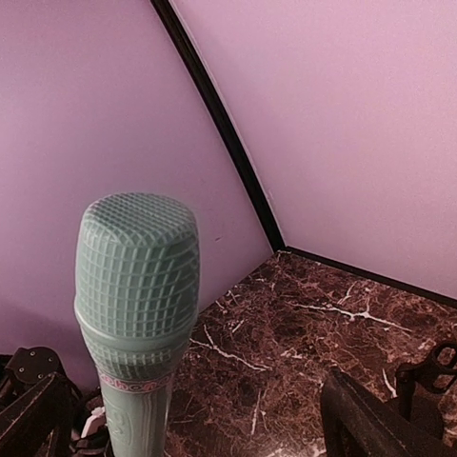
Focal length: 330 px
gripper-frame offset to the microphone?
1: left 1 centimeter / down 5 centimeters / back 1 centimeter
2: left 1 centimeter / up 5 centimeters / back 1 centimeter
2
